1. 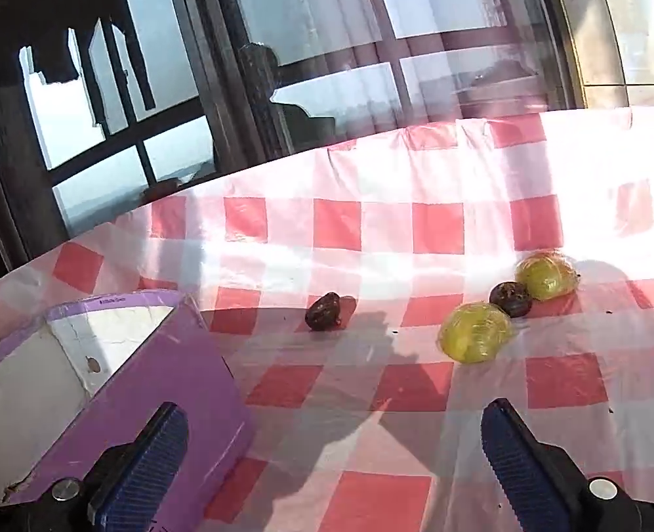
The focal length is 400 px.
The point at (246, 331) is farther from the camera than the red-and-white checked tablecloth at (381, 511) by 255 mm.
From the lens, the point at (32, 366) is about 328 mm away.
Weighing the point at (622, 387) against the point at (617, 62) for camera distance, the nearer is the point at (622, 387).
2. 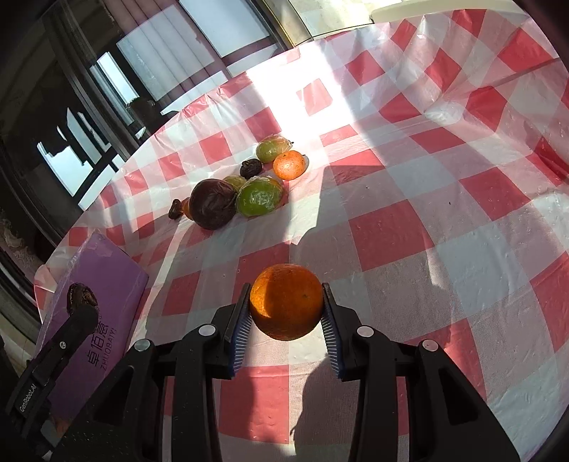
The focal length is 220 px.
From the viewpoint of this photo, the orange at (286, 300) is 94 mm away.
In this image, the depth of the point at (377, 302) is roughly 126 mm.
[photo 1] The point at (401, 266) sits 437 mm from the camera.
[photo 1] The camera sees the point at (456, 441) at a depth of 228 mm.
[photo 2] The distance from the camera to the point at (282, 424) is 96 mm.
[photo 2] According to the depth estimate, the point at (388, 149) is 230 mm from the camera.
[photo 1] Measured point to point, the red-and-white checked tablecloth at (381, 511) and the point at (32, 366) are 364 mm apart.
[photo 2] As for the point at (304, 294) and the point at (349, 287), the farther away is the point at (349, 287).
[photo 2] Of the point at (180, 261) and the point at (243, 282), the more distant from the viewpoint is the point at (180, 261).
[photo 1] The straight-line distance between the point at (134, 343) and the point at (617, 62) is 682 mm.
